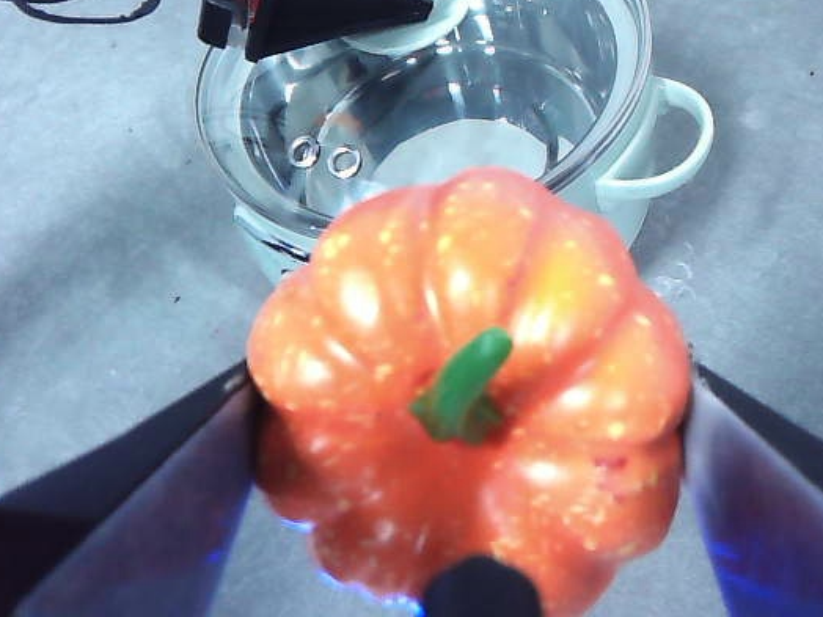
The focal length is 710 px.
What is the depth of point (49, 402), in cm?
45.6
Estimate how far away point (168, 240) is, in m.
0.515
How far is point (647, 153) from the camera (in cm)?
37.2
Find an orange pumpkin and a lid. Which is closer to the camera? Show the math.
Orange pumpkin: at (548, 474), depth ≈ 8.8 cm
Lid: at (528, 90), depth ≈ 48.8 cm
Depths: 8.8 < 48.8
Closer: orange pumpkin
